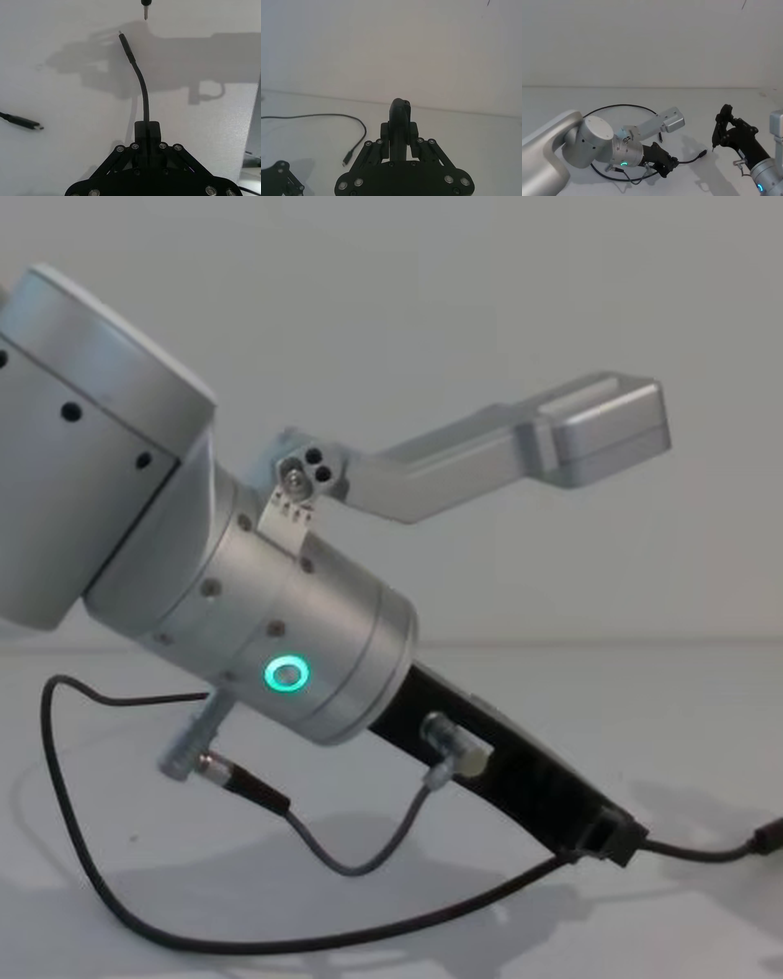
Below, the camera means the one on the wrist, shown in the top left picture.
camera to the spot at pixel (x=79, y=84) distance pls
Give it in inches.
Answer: approximately 9.2 in
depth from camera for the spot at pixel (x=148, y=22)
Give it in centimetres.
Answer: approximately 25.8 cm
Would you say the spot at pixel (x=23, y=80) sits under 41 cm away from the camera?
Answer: yes
